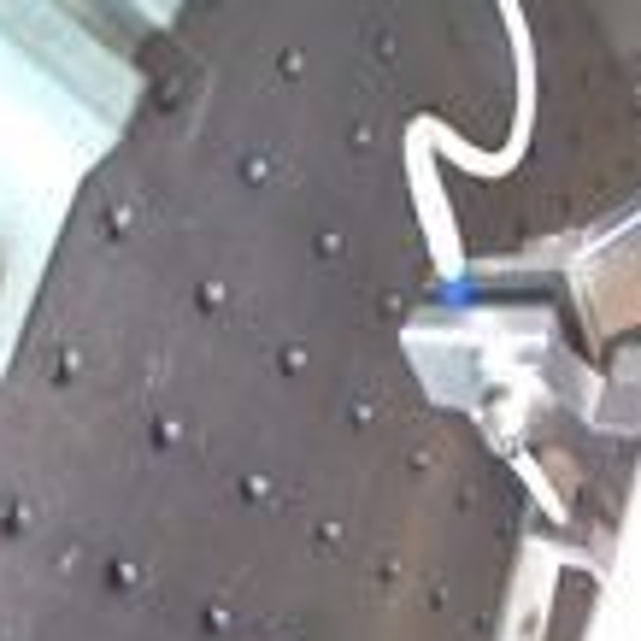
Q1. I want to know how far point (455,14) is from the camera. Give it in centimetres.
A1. 19.1 cm

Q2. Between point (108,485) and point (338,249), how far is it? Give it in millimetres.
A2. 72 mm

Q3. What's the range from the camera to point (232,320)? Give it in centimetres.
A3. 13.8 cm

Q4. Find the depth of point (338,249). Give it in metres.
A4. 0.157 m

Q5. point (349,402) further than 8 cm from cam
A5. yes

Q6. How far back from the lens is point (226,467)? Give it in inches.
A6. 5.4 in

